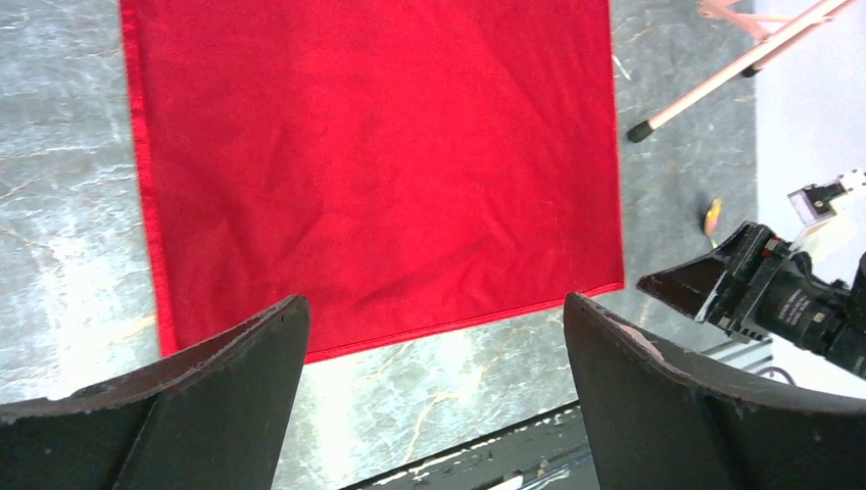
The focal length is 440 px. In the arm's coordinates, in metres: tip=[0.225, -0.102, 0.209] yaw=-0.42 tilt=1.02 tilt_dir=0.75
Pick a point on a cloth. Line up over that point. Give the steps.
Cloth: pixel (377, 135)
Going straight down, the gripper lands at: (289, 278)
Offset right in the picture ~ 0.069 m
Offset up in the picture ~ 0.113 m
Picture right, in the arm's axes = (cos(yaw), sin(yaw)) = (cos(-0.42), sin(-0.42)) = (0.913, -0.408)
Picture up, in the arm's axes = (-sin(yaw), cos(yaw)) = (0.408, 0.913)
Move = offset right * picture right + offset up * picture up = 0.069 * (0.913, -0.408) + 0.113 * (0.408, 0.913) = (0.109, 0.075) m
New position = tip + move = (0.225, -0.102) + (0.109, 0.075) = (0.334, -0.027) m
Distance to move = sqrt(0.109**2 + 0.075**2) = 0.132 m
Lined up already (within 0.02 m)? 0.132 >= 0.02, so no
